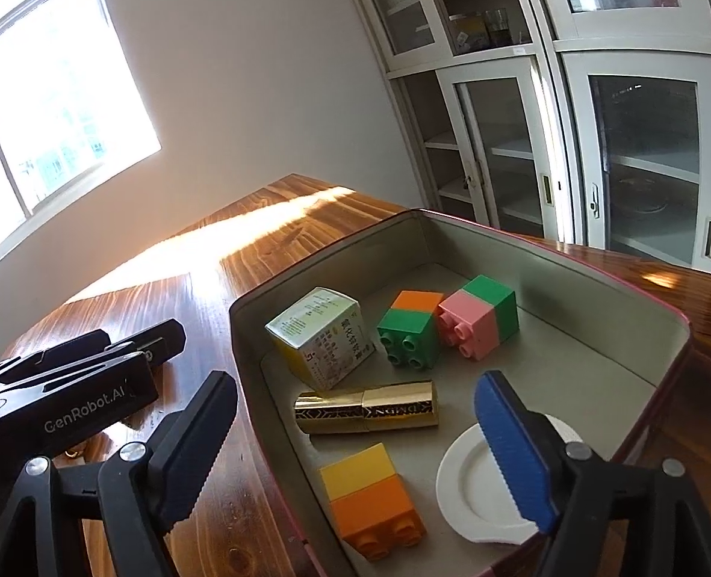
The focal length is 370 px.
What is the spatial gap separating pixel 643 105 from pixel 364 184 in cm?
114.9

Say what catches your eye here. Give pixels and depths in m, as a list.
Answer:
- yellow-green carton [320,336]: 0.219 m
- white round lid [474,493]: 0.129 m
- pink-green brick [480,315]: 0.201 m
- yellow-orange brick [371,499]: 0.131 m
- tin [483,252]: 0.249 m
- orange-green brick [410,327]: 0.213 m

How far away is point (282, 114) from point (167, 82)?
0.47 metres

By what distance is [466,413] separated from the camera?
0.19m

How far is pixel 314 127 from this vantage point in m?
1.36

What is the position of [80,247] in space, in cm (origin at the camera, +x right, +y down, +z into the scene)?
(-107.6, -15.2, 115.3)

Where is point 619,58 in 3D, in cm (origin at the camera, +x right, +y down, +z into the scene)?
(57.0, -49.0, 52.4)

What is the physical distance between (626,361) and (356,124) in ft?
4.80

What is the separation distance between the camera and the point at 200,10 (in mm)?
1009

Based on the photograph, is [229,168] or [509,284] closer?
[509,284]

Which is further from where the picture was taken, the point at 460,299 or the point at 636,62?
the point at 636,62

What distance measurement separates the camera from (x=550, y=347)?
20.0cm

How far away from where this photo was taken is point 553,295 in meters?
0.20

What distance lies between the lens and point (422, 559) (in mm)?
127

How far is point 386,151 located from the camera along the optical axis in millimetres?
1523

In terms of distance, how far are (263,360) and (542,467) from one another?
245 millimetres

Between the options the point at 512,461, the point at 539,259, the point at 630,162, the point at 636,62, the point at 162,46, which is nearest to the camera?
the point at 512,461

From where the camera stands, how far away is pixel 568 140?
79.4 cm
